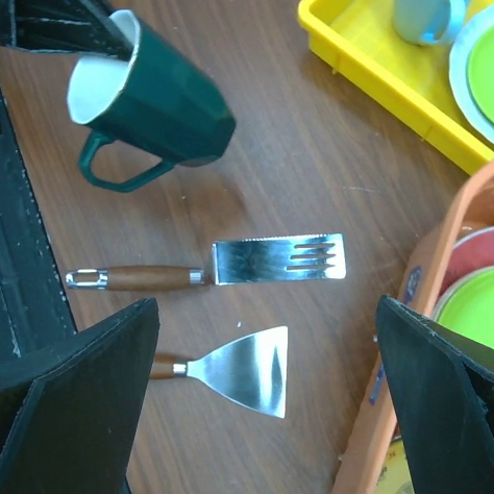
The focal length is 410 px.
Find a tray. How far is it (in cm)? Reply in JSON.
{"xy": [392, 77], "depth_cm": 39.6}
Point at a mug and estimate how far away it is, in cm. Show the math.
Position in the image: (151, 101)
Edge pixels: (86, 177), (187, 60)
Span in the image = √((187 - 86)² + (177 - 60)²) = 155 px
Physical span ≈ 11.2 cm
Distance = focal length · physical span / span in the image = 410 · 11.2 / 155 = 29.6 cm
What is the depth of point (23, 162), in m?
0.466
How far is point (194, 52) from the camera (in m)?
0.479
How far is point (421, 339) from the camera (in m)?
0.103
